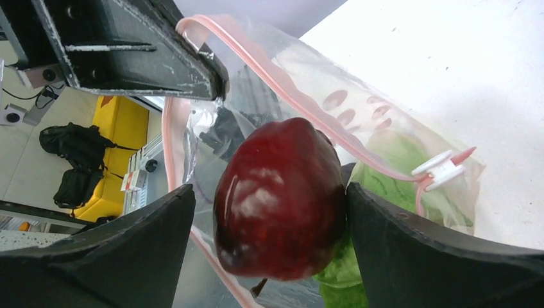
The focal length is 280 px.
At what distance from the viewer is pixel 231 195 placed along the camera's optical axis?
0.391ft

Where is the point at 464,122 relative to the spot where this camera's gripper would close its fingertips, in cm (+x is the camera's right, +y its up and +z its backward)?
(25.6, 5.7, -20.3)

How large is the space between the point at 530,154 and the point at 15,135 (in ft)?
9.87

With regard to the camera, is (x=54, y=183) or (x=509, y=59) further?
(x=54, y=183)

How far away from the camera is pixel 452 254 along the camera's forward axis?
0.06 m

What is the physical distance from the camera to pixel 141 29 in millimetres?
121

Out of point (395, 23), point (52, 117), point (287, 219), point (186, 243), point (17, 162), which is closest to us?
point (287, 219)

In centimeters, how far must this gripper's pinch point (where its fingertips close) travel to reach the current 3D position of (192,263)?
49.0

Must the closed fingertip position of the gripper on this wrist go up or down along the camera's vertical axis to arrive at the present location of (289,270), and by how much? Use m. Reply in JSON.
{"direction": "down", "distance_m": 0.032}

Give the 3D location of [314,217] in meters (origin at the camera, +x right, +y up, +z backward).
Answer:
(0.019, -0.027, -0.116)

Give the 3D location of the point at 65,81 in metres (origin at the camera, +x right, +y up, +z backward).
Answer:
(-0.108, 0.038, -0.146)

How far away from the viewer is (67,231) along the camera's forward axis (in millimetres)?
2310

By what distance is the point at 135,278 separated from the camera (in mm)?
85

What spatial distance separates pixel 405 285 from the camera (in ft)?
0.27

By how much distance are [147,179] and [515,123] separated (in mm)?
833

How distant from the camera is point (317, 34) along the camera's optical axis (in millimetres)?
602

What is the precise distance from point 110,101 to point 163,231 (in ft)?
10.29

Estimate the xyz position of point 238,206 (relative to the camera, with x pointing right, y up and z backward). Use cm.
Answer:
(-1.3, -2.2, -11.6)

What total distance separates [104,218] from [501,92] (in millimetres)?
2624

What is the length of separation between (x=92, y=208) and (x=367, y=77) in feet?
7.81

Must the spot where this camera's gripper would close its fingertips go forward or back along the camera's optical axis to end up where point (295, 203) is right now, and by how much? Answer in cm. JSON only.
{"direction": "back", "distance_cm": 3.7}

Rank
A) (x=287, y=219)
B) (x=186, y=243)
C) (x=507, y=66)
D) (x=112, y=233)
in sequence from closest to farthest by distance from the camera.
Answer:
(x=112, y=233) → (x=287, y=219) → (x=186, y=243) → (x=507, y=66)

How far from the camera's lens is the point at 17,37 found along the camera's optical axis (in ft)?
0.43

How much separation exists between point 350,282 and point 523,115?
0.33 meters

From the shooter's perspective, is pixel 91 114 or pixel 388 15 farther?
pixel 91 114

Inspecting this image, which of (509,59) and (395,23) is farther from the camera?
(395,23)

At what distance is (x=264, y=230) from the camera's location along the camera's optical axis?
4.43 inches
